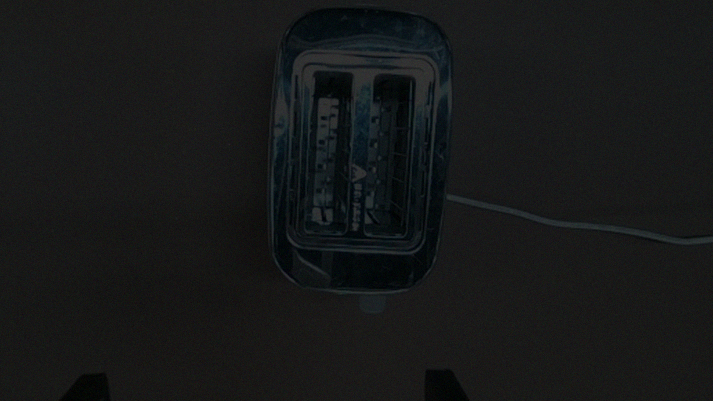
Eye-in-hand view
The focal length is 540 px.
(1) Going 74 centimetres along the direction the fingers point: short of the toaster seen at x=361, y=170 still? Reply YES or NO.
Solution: NO.
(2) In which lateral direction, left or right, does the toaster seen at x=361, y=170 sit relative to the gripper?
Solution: Right.
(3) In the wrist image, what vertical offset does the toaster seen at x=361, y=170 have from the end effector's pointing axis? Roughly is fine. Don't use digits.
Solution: Up by four centimetres.
